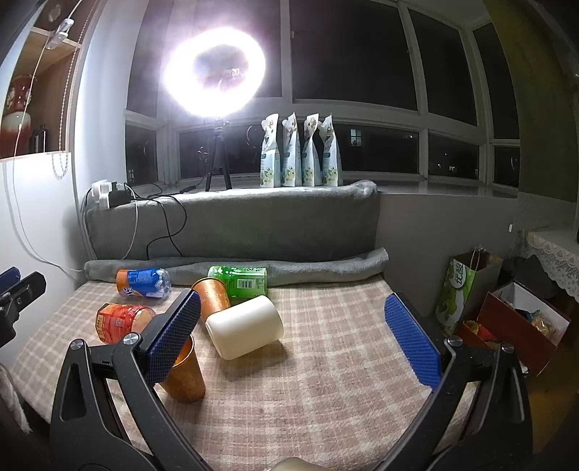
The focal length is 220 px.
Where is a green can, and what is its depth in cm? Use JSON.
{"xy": [242, 282], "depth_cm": 40.9}
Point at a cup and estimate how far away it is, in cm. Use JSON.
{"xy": [184, 383], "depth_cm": 18.1}
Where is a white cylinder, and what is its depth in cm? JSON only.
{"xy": [240, 329], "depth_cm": 26.4}
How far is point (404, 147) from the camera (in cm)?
124.0
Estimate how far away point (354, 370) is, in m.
0.245
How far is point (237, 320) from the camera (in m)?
0.272
